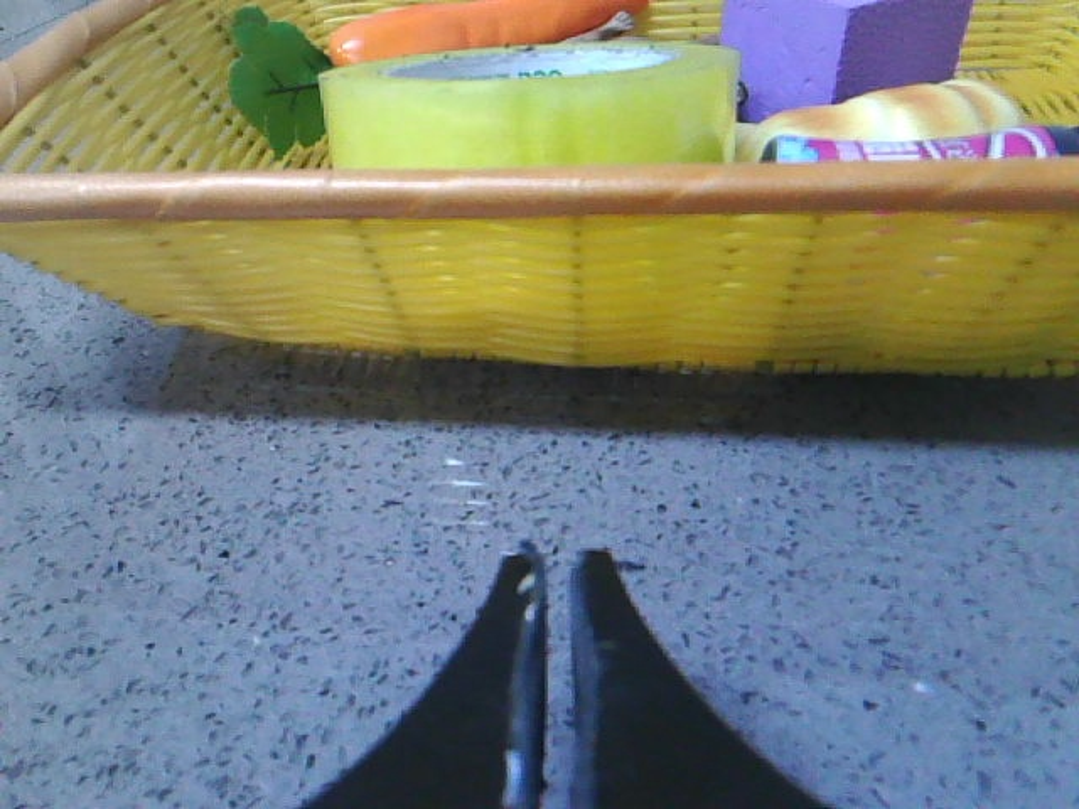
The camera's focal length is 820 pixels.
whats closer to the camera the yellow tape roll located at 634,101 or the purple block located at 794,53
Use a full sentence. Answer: Of the two, the yellow tape roll located at 634,101 and the purple block located at 794,53, the one nearest the camera is the yellow tape roll.
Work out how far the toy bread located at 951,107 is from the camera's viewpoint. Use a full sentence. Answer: The distance between the lens and the toy bread located at 951,107 is 24.0 cm.
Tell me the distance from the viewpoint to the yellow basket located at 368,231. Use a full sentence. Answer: The depth at the yellow basket located at 368,231 is 16.6 cm.
